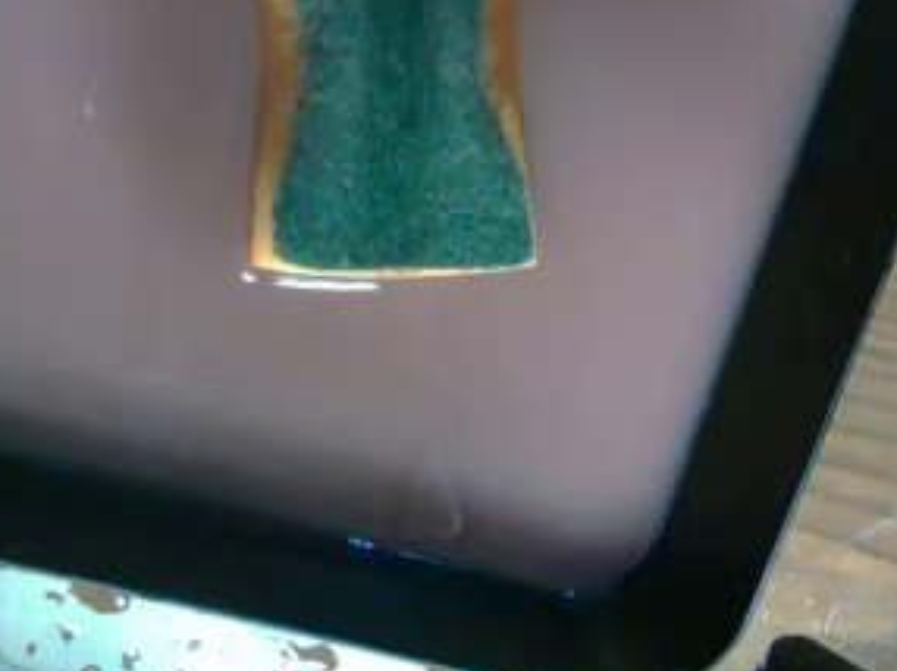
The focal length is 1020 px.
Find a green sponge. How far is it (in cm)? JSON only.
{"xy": [390, 45], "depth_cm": 17.9}
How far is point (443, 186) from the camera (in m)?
0.185
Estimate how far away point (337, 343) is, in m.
0.216
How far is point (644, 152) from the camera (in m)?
0.210
